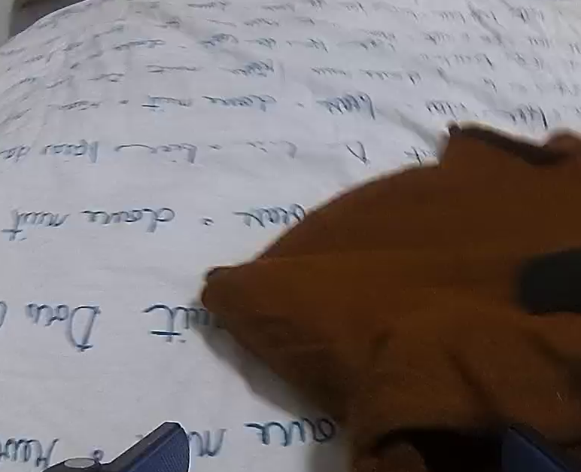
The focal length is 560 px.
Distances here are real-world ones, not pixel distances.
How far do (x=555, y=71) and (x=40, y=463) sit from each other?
54.7 cm

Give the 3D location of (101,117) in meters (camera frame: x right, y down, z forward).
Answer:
(-0.132, -0.085, 0.374)

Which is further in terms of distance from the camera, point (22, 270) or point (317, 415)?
point (22, 270)

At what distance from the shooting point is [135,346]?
0.764 ft

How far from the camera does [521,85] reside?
47.4 centimetres

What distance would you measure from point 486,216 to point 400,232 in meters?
0.053

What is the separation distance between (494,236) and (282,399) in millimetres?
143

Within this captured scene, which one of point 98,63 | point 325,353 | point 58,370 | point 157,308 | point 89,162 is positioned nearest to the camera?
point 325,353

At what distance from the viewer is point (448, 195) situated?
1.023 feet

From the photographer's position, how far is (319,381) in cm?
19.8

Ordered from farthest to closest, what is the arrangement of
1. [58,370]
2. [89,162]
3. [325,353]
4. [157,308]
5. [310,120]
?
[310,120] → [89,162] → [157,308] → [58,370] → [325,353]

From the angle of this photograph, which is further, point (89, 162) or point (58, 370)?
point (89, 162)

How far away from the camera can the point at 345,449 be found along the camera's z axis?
19.6 centimetres

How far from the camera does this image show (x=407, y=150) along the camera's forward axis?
359mm

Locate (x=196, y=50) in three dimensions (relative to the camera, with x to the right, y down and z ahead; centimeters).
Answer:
(-8.7, -16.8, 48.3)

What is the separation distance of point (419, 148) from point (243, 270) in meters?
0.184

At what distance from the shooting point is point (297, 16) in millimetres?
571

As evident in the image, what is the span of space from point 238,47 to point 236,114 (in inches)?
5.35

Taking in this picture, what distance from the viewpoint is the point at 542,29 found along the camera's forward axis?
0.604 metres

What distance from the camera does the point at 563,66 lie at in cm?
52.7

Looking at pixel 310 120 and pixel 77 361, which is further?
pixel 310 120

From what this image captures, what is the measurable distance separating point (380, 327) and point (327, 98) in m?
0.258

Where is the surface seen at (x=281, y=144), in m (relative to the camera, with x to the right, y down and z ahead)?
(-0.006, -0.058, 0.355)
